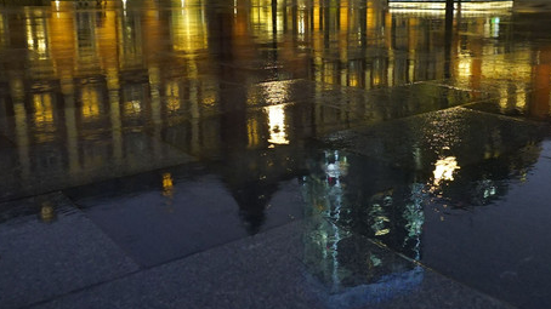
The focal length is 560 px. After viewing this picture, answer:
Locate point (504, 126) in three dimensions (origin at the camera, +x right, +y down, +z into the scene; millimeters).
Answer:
(1784, -222, 4256)

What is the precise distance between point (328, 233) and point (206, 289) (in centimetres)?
65

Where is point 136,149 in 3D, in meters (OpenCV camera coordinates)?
(-0.95, -0.05, 3.96)

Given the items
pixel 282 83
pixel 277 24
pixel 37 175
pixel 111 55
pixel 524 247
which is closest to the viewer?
pixel 524 247

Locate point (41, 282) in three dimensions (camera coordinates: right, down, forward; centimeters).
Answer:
(-89, 48, 229)

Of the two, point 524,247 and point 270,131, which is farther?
point 270,131

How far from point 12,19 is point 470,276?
1898 centimetres

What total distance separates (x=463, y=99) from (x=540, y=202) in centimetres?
251

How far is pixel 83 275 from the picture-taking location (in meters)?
2.33

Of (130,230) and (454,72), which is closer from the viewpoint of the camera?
(130,230)

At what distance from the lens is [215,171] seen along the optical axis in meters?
3.47

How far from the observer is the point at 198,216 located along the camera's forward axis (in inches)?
112

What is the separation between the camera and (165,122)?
464 centimetres

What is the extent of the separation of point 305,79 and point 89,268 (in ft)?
14.6

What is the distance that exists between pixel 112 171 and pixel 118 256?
1175 mm

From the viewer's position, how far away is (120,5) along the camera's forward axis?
29.7 m

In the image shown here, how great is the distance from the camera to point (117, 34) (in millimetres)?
12584

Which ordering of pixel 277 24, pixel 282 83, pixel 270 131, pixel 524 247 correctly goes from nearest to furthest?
pixel 524 247, pixel 270 131, pixel 282 83, pixel 277 24

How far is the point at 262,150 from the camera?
12.6 ft

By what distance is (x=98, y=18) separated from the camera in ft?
60.4

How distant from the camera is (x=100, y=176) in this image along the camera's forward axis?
11.4ft

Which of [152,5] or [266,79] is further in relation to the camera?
[152,5]

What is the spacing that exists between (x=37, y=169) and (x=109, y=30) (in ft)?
35.4
